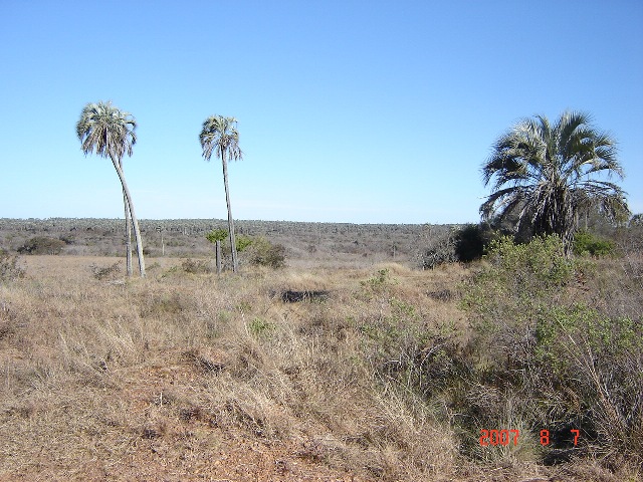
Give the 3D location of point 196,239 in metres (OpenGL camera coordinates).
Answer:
(-15.24, 0.18, -60.78)

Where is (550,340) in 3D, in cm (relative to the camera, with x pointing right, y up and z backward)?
(202, -88, -441)

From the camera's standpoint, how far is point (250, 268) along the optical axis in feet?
90.0

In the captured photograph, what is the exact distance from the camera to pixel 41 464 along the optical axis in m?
4.13

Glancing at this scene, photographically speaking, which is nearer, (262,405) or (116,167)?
(262,405)

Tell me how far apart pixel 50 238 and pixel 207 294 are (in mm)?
43886

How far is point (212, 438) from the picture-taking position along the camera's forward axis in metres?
4.41

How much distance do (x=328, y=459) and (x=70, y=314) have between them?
7726mm

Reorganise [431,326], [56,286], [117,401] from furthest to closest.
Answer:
[56,286] > [431,326] > [117,401]

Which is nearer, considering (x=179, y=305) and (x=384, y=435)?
(x=384, y=435)

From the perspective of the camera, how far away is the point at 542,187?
11.1 metres

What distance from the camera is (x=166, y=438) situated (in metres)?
4.47

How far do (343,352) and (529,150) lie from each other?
24.7 ft

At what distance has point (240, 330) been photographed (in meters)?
7.22

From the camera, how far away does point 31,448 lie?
437cm

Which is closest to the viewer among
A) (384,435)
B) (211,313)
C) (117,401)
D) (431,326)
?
(384,435)

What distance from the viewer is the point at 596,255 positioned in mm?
17344

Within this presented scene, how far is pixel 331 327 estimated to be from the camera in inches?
336

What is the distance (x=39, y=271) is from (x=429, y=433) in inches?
1066

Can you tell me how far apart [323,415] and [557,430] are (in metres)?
2.10

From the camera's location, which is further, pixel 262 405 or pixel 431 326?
pixel 431 326

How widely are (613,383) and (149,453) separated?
12.9 ft

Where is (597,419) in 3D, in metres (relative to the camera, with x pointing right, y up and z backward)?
(2.27, -1.47, -4.11)
